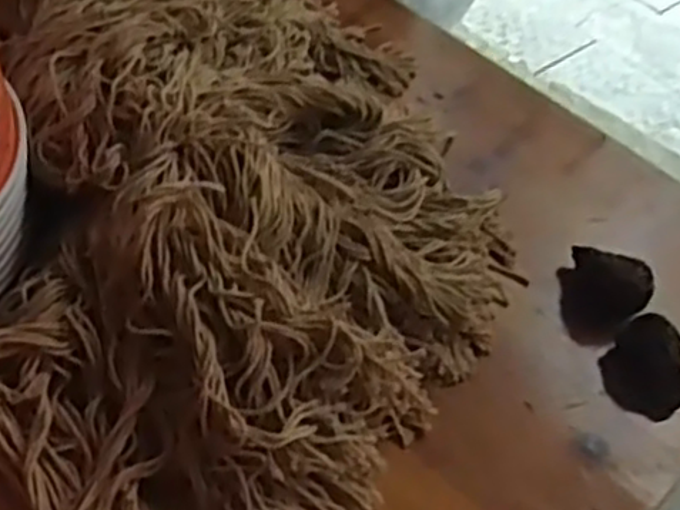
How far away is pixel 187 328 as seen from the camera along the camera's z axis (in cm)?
37.2

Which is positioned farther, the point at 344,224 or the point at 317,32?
the point at 317,32

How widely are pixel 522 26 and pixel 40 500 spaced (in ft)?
5.426

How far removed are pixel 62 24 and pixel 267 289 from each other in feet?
0.607

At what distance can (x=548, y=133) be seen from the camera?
1.800 feet

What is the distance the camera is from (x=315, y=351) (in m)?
0.374

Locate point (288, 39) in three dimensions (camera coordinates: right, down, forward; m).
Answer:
(-0.030, -0.123, 0.523)

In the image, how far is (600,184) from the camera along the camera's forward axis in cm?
54.2

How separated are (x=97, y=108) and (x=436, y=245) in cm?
17.7

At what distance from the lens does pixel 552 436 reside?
43.5 cm

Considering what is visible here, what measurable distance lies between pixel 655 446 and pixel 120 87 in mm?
298

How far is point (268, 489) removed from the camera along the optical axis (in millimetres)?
371

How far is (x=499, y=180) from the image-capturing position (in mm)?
529

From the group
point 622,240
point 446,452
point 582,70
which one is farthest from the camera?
point 582,70

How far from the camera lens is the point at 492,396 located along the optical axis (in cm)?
44.1

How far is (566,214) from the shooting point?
0.524 m

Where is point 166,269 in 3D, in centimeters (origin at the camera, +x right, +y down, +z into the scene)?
(-7.4, 0.6, 38.0)

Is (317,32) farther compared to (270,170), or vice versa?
(317,32)

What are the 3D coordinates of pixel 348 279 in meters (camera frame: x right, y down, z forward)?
(0.003, 0.011, 0.421)

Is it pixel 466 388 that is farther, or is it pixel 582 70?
pixel 582 70

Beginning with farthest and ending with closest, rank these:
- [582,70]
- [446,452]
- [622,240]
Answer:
[582,70] → [622,240] → [446,452]

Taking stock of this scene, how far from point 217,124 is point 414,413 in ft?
0.533

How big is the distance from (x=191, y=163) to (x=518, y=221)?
7.55 inches
